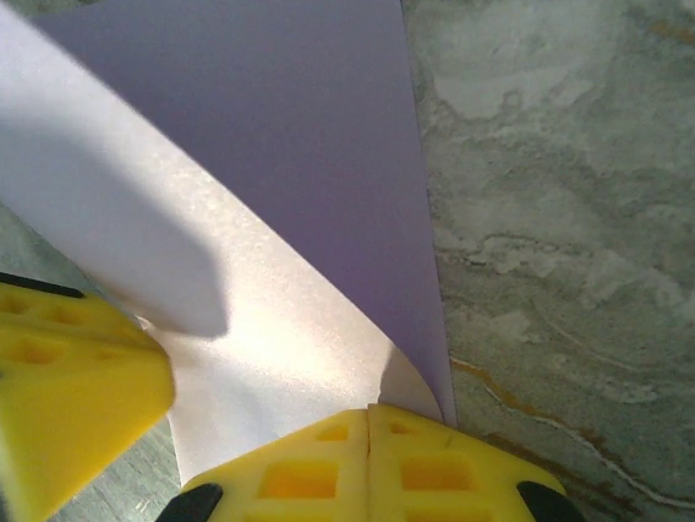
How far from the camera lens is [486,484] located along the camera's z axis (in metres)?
0.06

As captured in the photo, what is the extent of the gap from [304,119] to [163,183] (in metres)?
0.05

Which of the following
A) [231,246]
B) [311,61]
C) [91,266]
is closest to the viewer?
[311,61]

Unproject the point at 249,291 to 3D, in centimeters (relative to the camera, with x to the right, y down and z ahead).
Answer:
(-2.1, 0.6, 10.3)

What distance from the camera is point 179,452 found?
0.15 m

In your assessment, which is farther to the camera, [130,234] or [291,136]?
[130,234]

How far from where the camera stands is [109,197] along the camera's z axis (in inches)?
5.35

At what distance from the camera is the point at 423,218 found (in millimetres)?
75

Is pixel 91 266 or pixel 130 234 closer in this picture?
pixel 130 234

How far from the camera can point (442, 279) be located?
7.6cm

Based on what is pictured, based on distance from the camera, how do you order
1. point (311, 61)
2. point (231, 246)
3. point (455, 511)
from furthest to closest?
point (231, 246)
point (311, 61)
point (455, 511)

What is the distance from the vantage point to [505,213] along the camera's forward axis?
0.219 ft

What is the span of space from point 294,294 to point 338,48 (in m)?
0.05

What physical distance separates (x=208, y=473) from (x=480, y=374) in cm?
4.3

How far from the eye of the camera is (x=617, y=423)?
6.5 centimetres

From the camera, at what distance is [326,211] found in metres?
0.09

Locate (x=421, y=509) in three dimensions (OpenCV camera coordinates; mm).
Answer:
(9, 30, 59)

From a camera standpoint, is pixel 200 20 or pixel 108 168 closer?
pixel 200 20

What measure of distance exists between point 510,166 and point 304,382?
0.212 feet

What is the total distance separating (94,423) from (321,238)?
67mm

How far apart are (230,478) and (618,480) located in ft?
0.18

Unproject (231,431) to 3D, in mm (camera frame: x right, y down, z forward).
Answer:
(-31, 46, 131)

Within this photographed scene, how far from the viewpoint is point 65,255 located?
0.17 m
